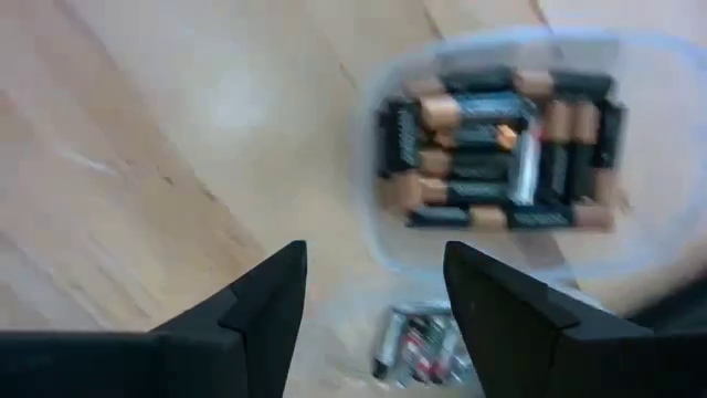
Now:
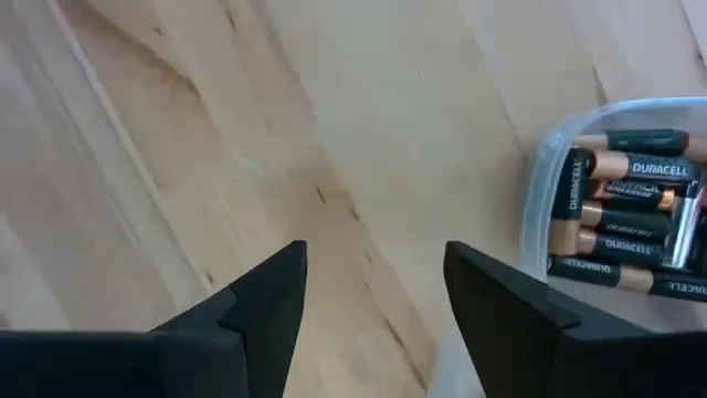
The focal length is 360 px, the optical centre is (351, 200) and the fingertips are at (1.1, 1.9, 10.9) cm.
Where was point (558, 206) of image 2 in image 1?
[392, 159]
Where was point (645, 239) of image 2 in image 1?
[491, 179]
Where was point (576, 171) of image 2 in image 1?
[400, 120]
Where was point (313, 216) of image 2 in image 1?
[164, 202]
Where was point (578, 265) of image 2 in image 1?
[433, 216]
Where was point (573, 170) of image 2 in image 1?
[398, 119]
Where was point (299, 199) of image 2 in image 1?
[147, 188]
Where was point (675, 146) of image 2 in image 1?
[506, 83]
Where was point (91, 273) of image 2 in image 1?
out of view
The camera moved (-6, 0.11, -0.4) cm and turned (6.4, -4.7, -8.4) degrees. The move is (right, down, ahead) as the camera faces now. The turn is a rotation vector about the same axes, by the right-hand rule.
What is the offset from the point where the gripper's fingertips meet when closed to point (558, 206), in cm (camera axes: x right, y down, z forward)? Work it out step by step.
Same point in image 1: (392, 159)
Lens distortion: small
Without the rotation = (392, 159) rotated by (-6.4, 4.7, 8.4) degrees = (425, 208)
Shift in x = 425 - 558 = -133 px
Pixels from centre = 425 - 351 = 74 px
Depth = (focal length * move right - pixels from centre * move ahead) / shift = (360 * (-6) - 74 * (-0.4)) / (-133) = (-2160 - (-29.6)) / (-133) = -2130.4 / (-133) = 16.0 cm
Right of the camera = (x - centre x) * depth / focal length = (558 - 351) * 16.0 / 360 = 9.2 cm
Down from the camera = (y - centre y) * depth / focal length = (206 - 200) * 16.0 / 360 = 0.3 cm
From the fingertips = (right, down, depth) - fingertips = (9.2, 0.3, 16.0) - (1.1, 1.9, 10.9) = (8.1, -1.6, 5.1) cm
Would the fingertips close on that exact spot? no
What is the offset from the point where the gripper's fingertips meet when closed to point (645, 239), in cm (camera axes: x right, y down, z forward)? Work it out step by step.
Same point in image 1: (491, 179)
Lens distortion: small
Without the rotation = (491, 179) rotated by (-6.4, 4.7, 8.4) degrees = (525, 243)
Shift in x = 525 - 645 = -120 px
Pixels from centre = 525 - 351 = 174 px
Depth = (focal length * move right - pixels from centre * move ahead) / shift = (360 * (-6) - 174 * (-0.4)) / (-120) = (-2160 - (-69.6)) / (-120) = -2090.4 / (-120) = 17.4 cm
Right of the camera ≈ 14.4 cm
Down from the camera ≈ 1.9 cm
From the fingertips = (right, down, depth) - fingertips = (14.4, 1.9, 17.4) - (1.1, 1.9, 10.9) = (13.3, 0.0, 6.5) cm
Would the fingertips close on that exact spot? no
